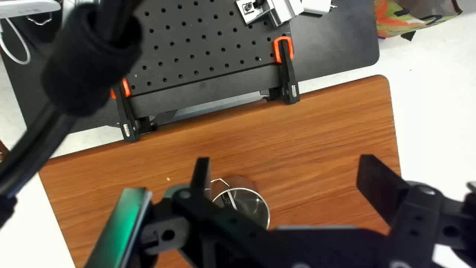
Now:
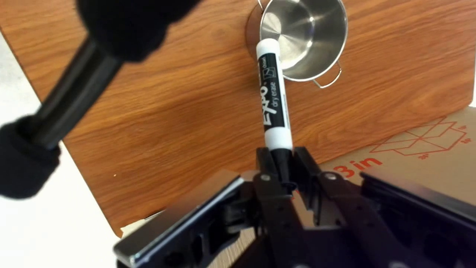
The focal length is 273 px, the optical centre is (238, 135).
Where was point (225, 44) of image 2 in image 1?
hidden
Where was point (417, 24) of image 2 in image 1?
[345, 190]
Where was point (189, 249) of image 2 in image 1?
on the gripper
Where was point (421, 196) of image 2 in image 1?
on the gripper
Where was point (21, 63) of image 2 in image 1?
[58, 219]
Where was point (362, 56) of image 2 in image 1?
[300, 212]
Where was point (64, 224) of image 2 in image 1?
out of view
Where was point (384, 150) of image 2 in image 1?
out of view
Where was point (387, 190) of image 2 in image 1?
on the gripper
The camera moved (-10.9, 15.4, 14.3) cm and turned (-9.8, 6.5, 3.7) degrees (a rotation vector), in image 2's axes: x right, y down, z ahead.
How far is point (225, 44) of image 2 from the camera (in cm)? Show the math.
Match in image 1: hidden, so can't triangulate
Depth: about 32.4 cm
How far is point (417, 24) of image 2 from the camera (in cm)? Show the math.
Match in image 1: (345, 190)
Lens distortion: small
Corrected for the turn = (345, 190) rotated by (9.8, -6.5, -3.7) degrees = (311, 136)
Disparity in y = 136 - 24 = 112 px
Pixels from centre = 136 - 135 = 1 px
Depth = (focal length * move down - pixels from centre * move ahead) / disparity = (273 * 15.4 - 1 * 14.3) / 112 = (4204.2 - 14.3) / 112 = 4189.9 / 112 = 37.4 cm
